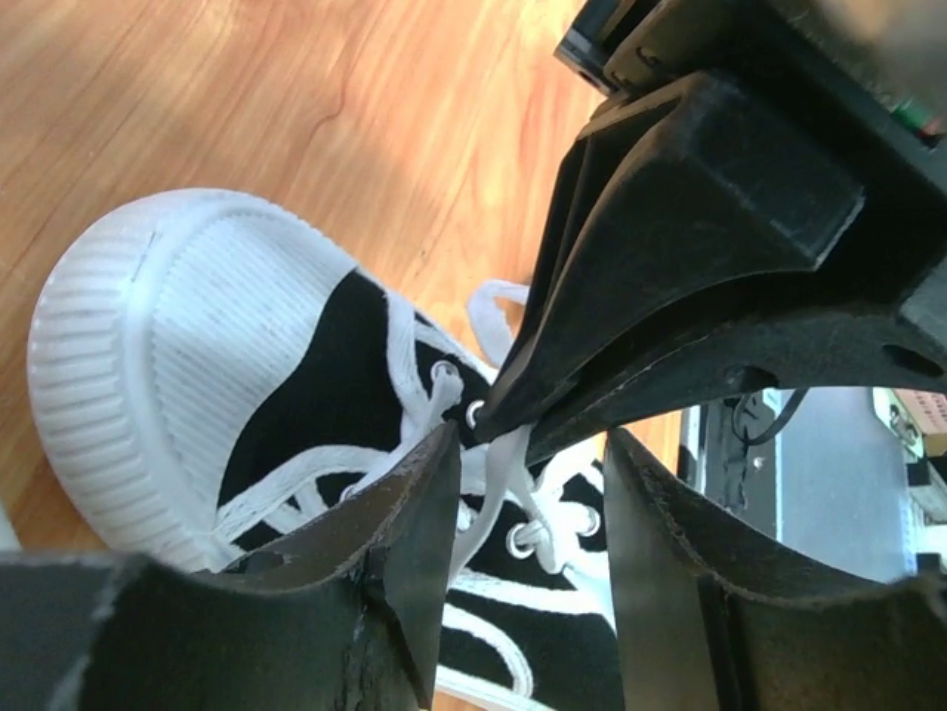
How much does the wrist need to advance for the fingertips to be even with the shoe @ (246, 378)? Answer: 0.7 centimetres
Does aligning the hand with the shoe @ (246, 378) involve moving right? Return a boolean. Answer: false
